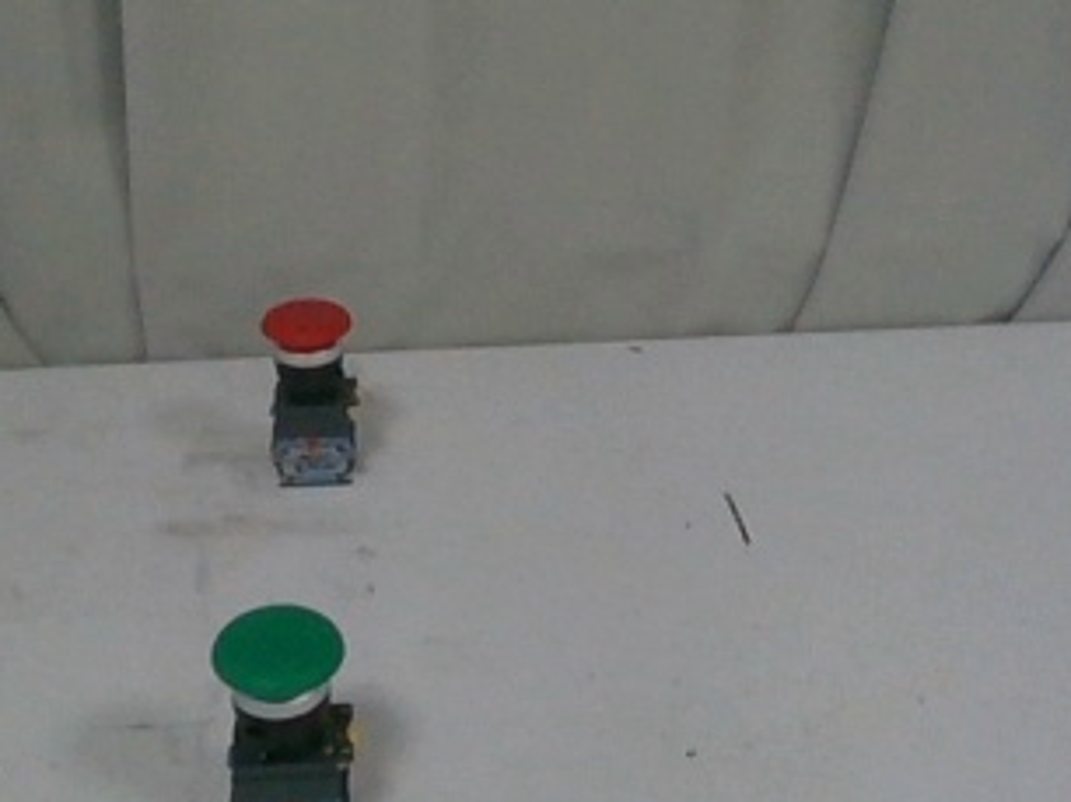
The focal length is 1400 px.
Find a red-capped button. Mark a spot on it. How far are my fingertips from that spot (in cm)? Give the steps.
Where the fingertips would meet: at (490, 750), depth ≈ 10.0 cm
Red-capped button: at (302, 323), depth ≈ 58.3 cm
Ahead = object depth - fingertip depth = 58.3 - 10.0 = 48.3 cm
Right of the fingertips ≈ -4.1 cm
Down from the fingertips ≈ -7.0 cm
Distance = √(ahead² + right² + down²) = √(48.3² + (-4.1)² + (-7.0)²) = 49.0 cm
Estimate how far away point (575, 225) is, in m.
0.67
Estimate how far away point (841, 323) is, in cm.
70.9
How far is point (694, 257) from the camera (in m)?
0.68
